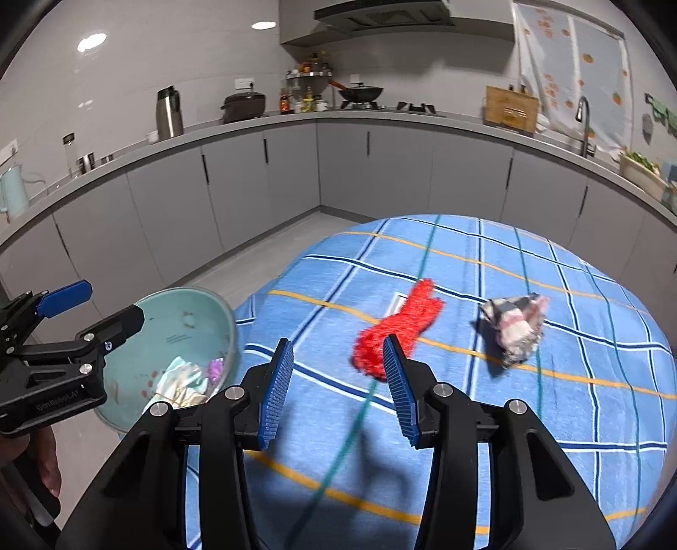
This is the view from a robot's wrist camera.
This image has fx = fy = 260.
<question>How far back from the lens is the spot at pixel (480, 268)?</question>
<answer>31.9 cm</answer>
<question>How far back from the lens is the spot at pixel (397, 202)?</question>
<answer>153.0 cm</answer>
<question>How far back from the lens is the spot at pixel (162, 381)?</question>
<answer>30.1 cm</answer>
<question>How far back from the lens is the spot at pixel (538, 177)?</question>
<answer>91.5 cm</answer>
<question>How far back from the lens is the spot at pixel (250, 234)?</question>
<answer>152.2 cm</answer>
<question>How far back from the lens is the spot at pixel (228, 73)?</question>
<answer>135.7 cm</answer>
